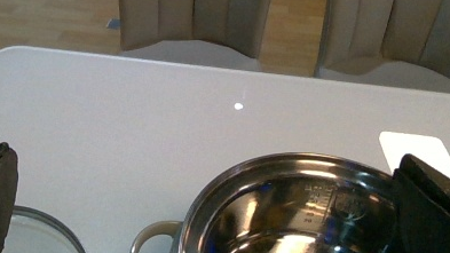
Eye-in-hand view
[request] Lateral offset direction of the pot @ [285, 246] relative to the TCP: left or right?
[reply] right
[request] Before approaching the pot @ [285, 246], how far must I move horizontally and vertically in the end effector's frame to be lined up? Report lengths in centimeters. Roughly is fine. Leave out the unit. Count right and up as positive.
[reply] (10, -28)
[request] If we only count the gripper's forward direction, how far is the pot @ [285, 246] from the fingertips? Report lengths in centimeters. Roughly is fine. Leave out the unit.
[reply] 20
